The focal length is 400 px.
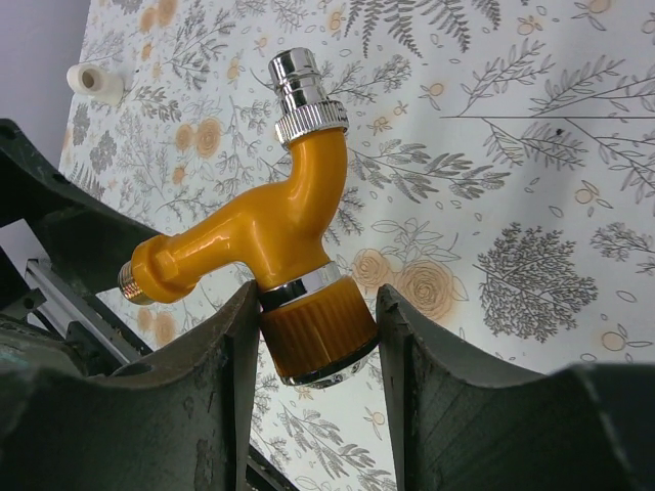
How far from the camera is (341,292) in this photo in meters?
0.130

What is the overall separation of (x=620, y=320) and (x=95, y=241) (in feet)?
0.864

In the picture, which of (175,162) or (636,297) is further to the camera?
(175,162)

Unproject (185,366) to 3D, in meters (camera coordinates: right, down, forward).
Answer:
(-0.027, 0.023, 0.077)

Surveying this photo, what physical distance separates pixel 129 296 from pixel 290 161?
190 millimetres

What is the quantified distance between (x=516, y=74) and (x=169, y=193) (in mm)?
340

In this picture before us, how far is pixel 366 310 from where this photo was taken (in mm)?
136

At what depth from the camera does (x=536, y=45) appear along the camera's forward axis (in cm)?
21.7

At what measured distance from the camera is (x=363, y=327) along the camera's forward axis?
13.1cm

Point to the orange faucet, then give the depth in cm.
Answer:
(276,220), 13.1 cm

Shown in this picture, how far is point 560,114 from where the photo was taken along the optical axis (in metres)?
0.208

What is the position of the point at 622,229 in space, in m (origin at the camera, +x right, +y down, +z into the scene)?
(0.142, -0.008, 0.190)

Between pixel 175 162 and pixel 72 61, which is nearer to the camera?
pixel 175 162

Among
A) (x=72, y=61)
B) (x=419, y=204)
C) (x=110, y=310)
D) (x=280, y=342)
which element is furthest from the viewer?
(x=72, y=61)

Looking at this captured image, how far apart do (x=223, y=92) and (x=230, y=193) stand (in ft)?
0.324

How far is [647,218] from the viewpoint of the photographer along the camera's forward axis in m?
0.185

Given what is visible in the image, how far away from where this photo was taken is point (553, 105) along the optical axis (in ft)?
0.691

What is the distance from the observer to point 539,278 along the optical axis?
21.1cm

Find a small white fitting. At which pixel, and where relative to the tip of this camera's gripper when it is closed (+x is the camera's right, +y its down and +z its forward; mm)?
(92,82), offset (-269, -209, 313)
